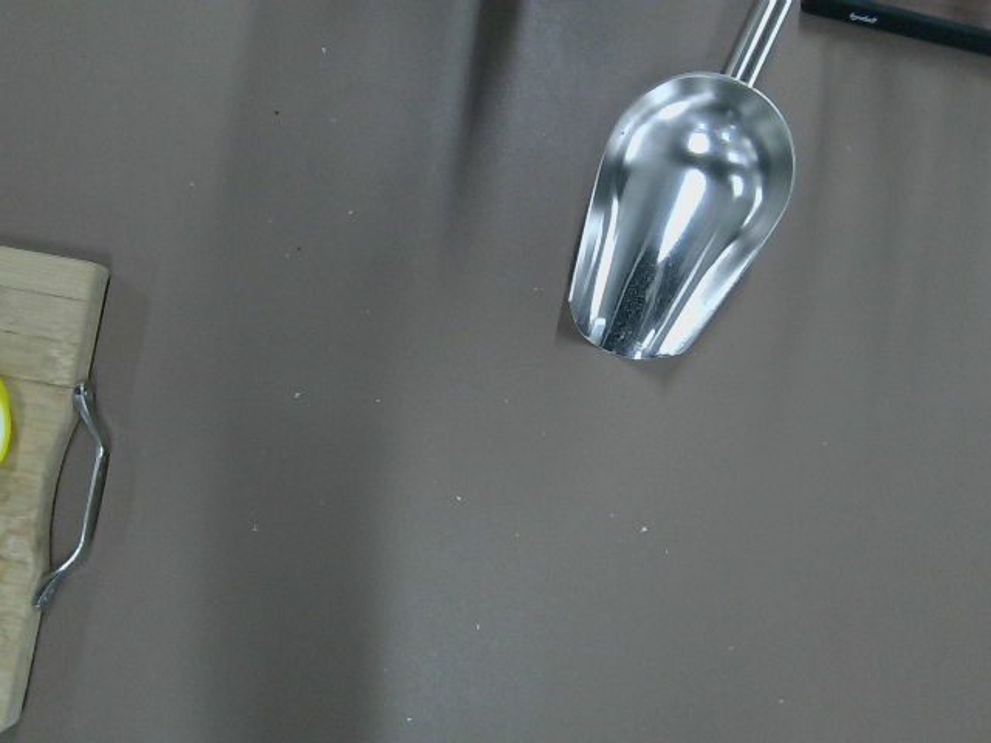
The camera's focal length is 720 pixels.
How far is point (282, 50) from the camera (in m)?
0.395
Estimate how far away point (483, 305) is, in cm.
39.5
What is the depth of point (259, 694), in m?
0.377
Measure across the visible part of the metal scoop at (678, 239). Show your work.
Actual span: about 18.5 cm
Edges: (646, 360), (729, 54)
Apparent span = sqrt((729 - 646)^2 + (360 - 54)^2) = 317 px
